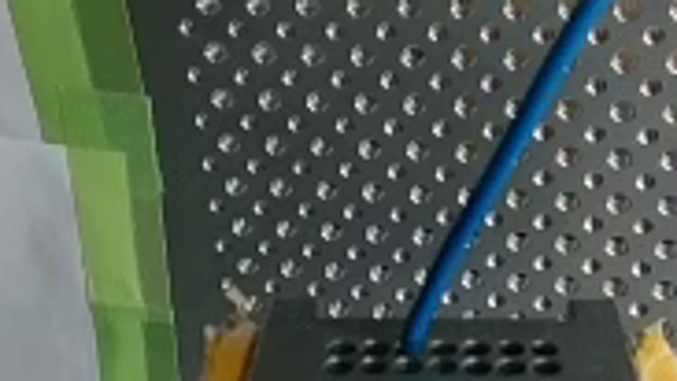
distance camera the spot at (438, 142)
Answer:
I'd say 0.442 m.
distance camera the spot at (608, 227)
Answer:
I'd say 0.442 m.
distance camera the spot at (205, 31)
Answer:
I'd say 0.445 m.
distance camera the spot at (16, 135)
Answer:
I'd say 0.492 m.
distance camera the spot at (164, 153)
Answer:
I'd say 0.477 m.
